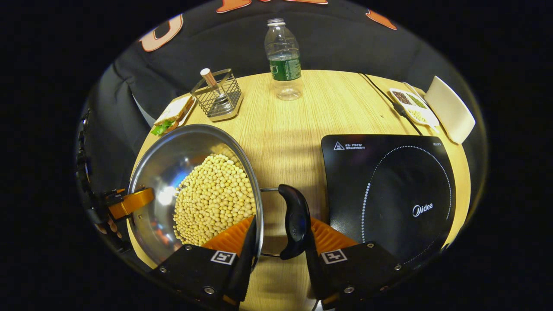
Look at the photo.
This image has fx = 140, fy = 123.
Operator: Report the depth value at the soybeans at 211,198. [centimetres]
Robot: 16.4 cm
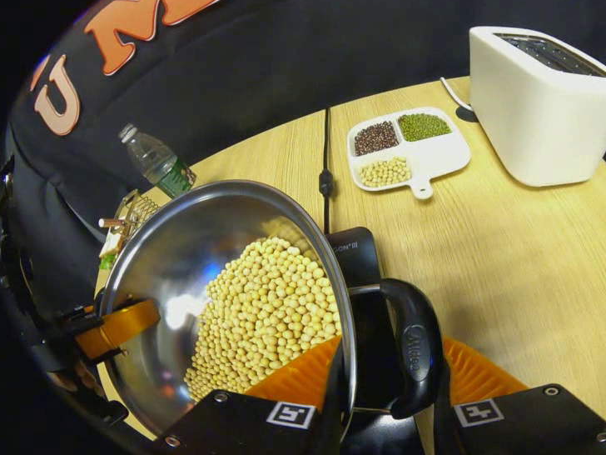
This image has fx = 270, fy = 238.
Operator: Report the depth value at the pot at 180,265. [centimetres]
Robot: 24.4 cm
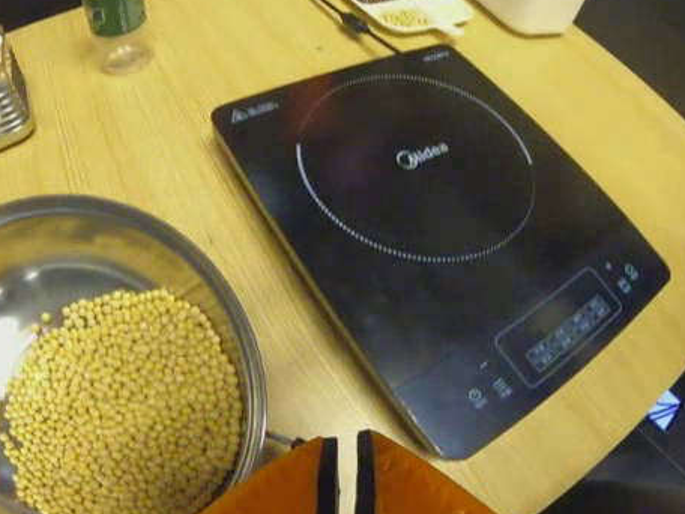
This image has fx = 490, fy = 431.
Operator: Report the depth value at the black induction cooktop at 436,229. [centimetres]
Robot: 29.4 cm
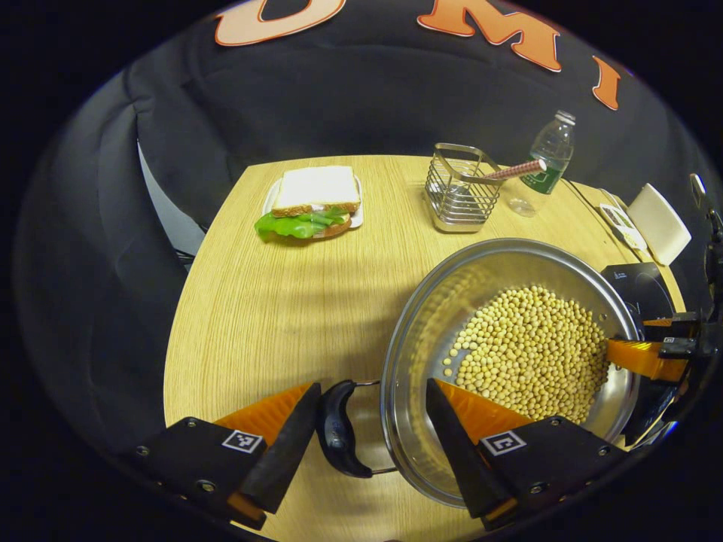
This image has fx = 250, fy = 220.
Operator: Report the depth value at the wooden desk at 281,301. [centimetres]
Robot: 23.8 cm
